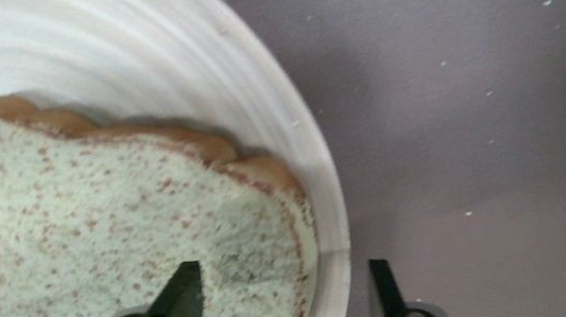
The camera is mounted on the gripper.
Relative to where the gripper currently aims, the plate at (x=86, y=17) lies 7cm to the left and 10cm up.
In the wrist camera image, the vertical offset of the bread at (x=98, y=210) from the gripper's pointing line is 3cm up.
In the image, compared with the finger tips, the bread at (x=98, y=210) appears higher.
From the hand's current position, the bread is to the left.
